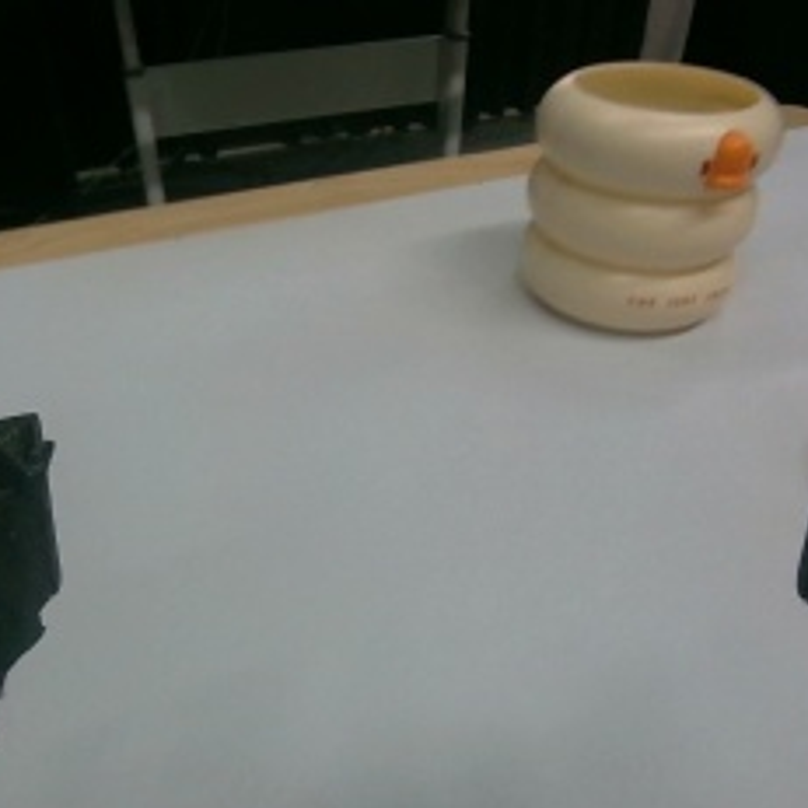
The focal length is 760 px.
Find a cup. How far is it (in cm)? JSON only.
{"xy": [652, 197], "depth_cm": 31.2}
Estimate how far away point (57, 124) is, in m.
1.528
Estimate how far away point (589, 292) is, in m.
0.344
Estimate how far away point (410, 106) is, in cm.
197.4
